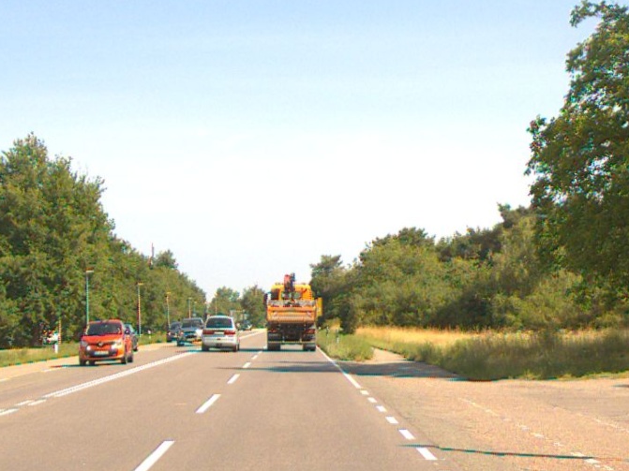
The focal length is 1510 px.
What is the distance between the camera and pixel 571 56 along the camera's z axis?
46.7m

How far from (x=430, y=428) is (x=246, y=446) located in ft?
13.8

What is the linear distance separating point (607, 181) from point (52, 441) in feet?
98.0

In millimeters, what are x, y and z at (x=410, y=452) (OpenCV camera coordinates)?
(1092, 2383, 17268)

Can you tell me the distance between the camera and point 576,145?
44.0 m

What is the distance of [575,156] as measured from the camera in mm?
45657

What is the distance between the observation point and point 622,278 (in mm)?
46729

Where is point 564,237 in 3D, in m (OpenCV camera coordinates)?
(7.52, 0.06, 45.47)

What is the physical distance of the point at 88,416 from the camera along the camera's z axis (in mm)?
23863

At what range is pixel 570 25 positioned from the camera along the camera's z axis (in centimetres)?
4494

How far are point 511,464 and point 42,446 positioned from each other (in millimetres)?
5624

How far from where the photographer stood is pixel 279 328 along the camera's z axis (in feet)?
250

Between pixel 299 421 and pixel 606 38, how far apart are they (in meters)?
24.8

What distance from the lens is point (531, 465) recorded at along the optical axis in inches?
661

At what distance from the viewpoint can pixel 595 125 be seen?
147 ft

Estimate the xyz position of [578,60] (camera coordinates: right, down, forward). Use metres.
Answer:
(8.00, -5.04, 45.98)
